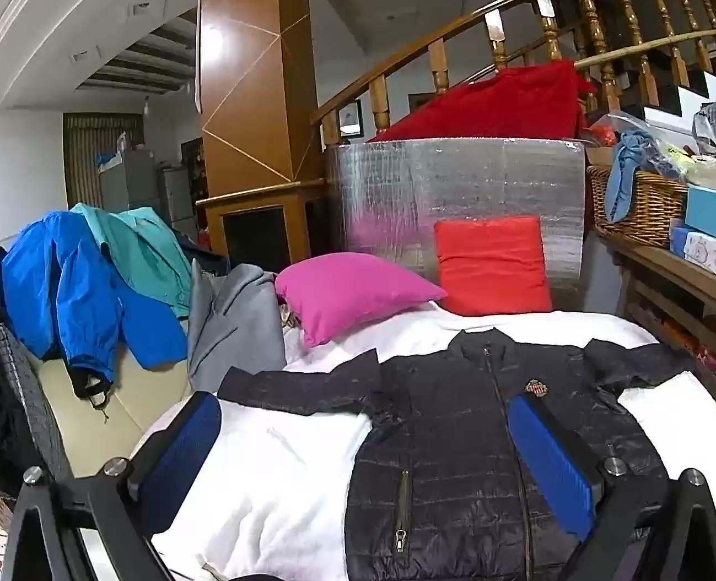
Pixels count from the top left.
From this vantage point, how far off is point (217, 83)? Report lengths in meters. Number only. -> 1.038
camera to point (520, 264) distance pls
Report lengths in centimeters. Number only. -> 108.0
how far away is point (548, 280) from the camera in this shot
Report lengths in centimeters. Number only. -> 119.5
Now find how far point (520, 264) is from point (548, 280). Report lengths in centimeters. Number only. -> 23.0
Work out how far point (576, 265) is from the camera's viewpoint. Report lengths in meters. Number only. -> 1.137
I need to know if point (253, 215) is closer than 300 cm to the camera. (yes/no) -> yes
